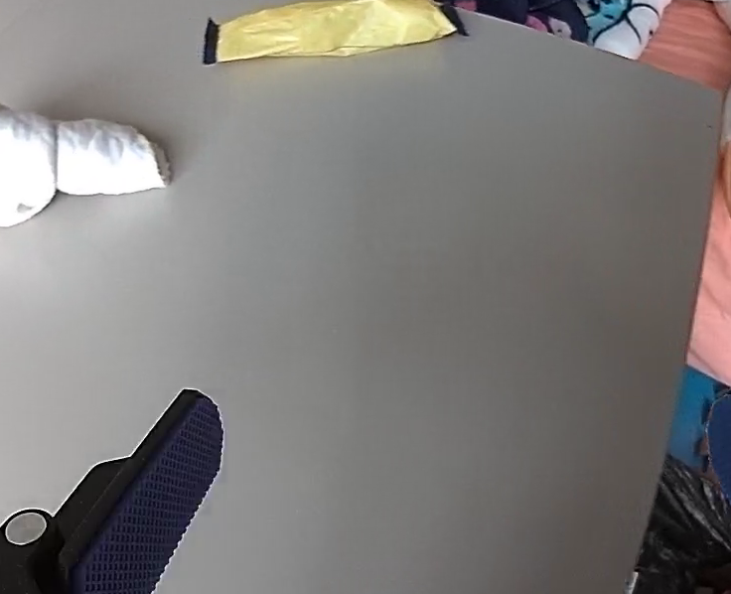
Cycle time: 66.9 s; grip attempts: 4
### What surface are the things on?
A smooth grey tabletop

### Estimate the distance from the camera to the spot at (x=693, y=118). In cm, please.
29.3 centimeters

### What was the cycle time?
The cycle time was 66.9 s.

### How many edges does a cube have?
A cube has twelve edges.

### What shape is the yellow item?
It is long and narrow, with dark ends.

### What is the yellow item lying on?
Table

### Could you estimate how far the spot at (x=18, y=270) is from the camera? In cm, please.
25.8 centimeters

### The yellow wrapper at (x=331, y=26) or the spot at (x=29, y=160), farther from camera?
The yellow wrapper

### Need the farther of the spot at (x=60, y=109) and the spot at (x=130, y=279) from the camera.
The spot at (x=60, y=109)

